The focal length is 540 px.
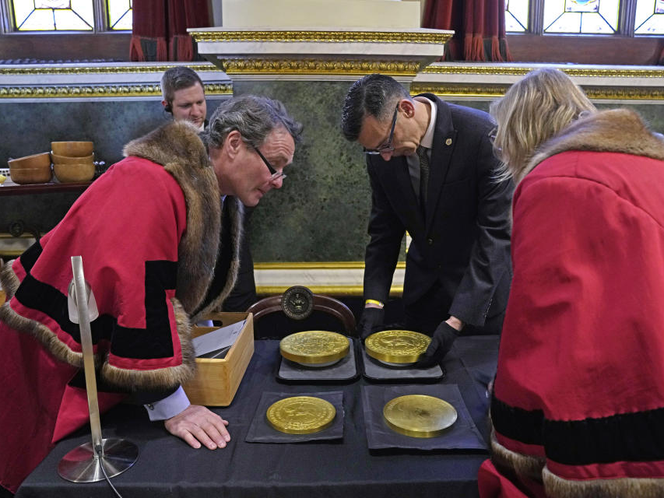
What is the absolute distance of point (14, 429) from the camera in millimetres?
1490

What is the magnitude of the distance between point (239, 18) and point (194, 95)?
1.62 ft

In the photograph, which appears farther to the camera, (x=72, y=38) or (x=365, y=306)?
(x=72, y=38)

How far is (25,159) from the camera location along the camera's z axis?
2879 mm

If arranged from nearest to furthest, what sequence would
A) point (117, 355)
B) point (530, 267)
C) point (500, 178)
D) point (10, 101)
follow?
1. point (530, 267)
2. point (117, 355)
3. point (500, 178)
4. point (10, 101)

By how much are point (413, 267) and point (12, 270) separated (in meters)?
1.46

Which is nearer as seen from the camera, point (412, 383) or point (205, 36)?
point (412, 383)

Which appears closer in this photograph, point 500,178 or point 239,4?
point 500,178

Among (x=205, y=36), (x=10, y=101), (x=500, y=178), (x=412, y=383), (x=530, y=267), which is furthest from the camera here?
(x=10, y=101)

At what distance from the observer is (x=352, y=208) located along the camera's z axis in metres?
3.12

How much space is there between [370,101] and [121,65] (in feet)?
6.91

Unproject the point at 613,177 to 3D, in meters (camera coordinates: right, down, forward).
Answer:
(0.55, -0.14, 1.06)

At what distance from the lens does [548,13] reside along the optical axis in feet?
13.8

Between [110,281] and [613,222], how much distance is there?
107 cm

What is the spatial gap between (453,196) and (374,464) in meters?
1.20

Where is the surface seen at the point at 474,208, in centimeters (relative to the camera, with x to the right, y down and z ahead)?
(55, -16, 211)

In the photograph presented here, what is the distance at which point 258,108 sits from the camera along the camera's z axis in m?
1.61

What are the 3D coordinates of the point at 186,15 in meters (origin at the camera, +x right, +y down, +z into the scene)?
(-0.92, -1.48, 3.45)

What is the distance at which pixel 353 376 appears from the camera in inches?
58.5

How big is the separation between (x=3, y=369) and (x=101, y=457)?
54cm

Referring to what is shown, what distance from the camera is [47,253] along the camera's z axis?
1372 mm

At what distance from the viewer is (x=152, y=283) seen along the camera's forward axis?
4.21 feet

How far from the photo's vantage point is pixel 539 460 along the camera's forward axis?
1038mm
